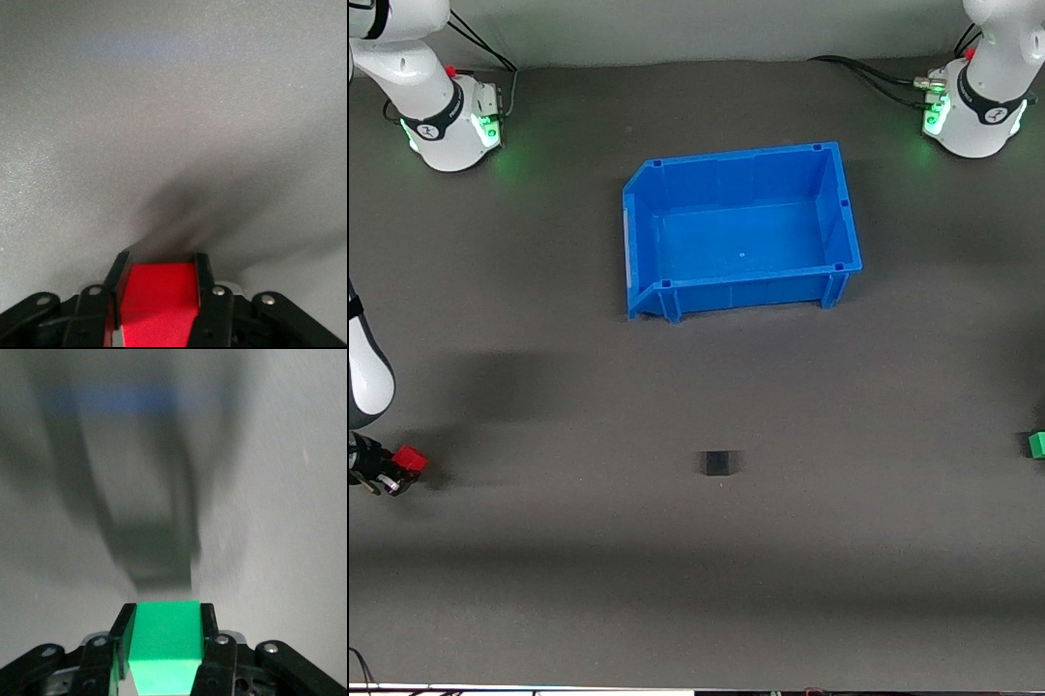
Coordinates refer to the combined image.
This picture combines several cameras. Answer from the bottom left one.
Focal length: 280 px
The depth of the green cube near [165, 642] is 12.6cm.
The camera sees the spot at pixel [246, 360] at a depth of 10.5cm.
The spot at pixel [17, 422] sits 12.2cm from the camera.
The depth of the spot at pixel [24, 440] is 12.7cm.
